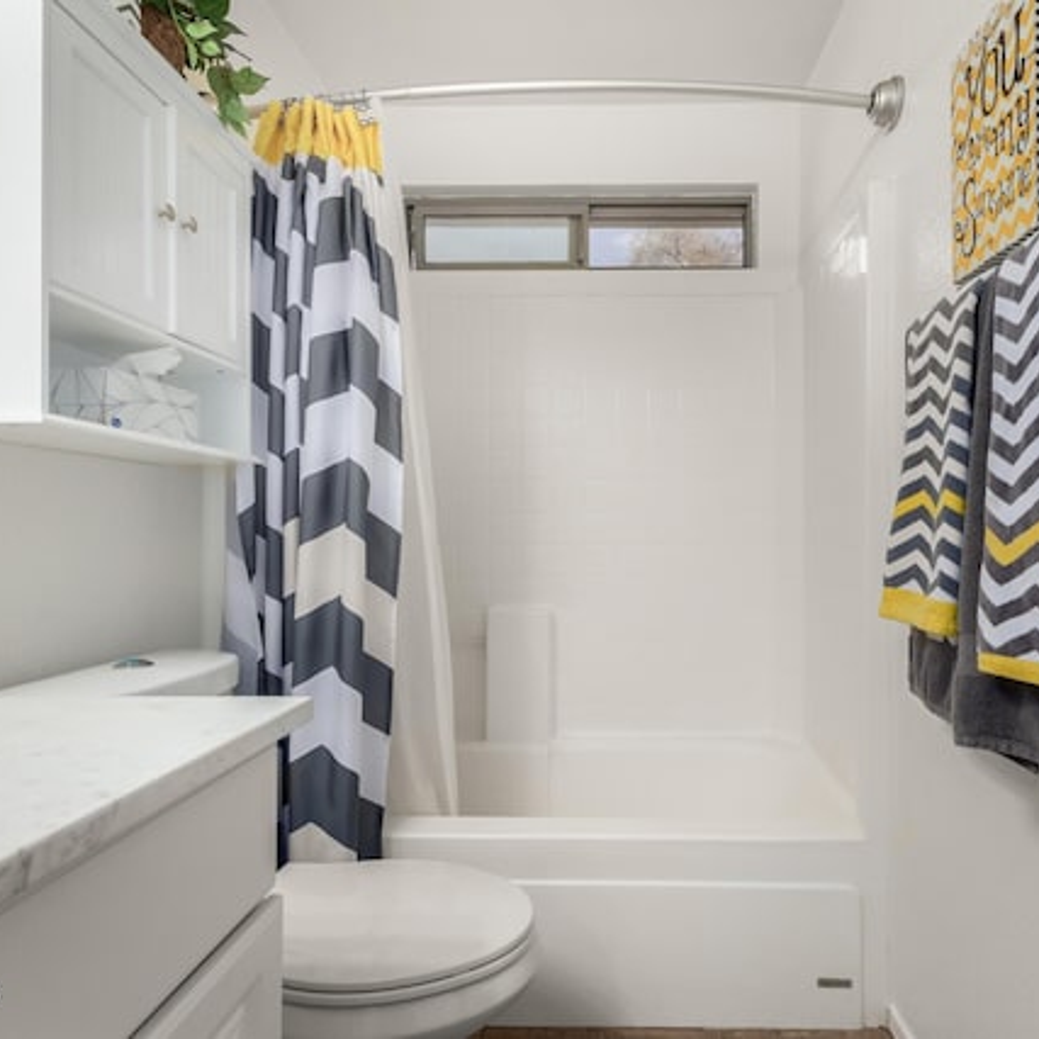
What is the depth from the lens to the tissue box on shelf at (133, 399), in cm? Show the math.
Edges: (49, 399), (199, 399)
Real size parallel to the image plane ≈ 23.2 cm
Apparent size = 199 − 49 = 150 px
Focal length ≈ 820 px
Depth = focal length × real size ÷ apparent size = 820 × 23.2 ÷ 150 = 126.8 cm
